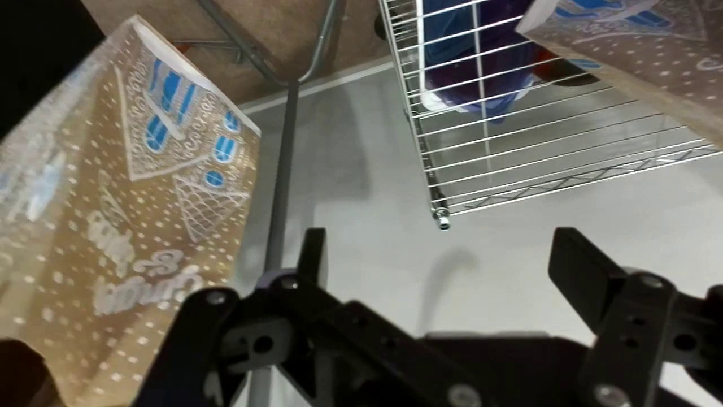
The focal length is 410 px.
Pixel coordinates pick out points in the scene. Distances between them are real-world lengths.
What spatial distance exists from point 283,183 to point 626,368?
2.591 ft

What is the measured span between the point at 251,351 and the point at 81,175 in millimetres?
241

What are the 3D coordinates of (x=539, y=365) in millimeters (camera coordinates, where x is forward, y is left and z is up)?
(88, -37, -34)

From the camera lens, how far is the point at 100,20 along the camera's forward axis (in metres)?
1.36

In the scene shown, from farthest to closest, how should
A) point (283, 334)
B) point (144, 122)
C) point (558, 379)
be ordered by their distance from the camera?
1. point (144, 122)
2. point (283, 334)
3. point (558, 379)

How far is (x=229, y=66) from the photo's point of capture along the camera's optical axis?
1.48m

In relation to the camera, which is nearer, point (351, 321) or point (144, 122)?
point (351, 321)

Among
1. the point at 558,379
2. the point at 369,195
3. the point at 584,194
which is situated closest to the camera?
the point at 558,379

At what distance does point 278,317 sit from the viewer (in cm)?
11.1

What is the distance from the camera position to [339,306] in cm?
9.8

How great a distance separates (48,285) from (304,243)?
0.18 meters

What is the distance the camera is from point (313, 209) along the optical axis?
38.82 inches

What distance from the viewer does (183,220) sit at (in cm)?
32.1

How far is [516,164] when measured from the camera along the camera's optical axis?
853 millimetres

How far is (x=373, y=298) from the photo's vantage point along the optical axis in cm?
74.3

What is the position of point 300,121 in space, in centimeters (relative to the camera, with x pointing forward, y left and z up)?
(134.3, 20.5, 27.1)

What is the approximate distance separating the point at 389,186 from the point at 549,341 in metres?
0.86

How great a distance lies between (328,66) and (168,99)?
1.18 meters

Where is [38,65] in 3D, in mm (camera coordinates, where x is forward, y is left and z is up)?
(1111, 872, 374)

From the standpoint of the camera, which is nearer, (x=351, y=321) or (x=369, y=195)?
(x=351, y=321)

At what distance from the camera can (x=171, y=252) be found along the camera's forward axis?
0.30 metres

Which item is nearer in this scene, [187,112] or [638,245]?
[187,112]

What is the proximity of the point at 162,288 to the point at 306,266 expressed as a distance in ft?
0.62
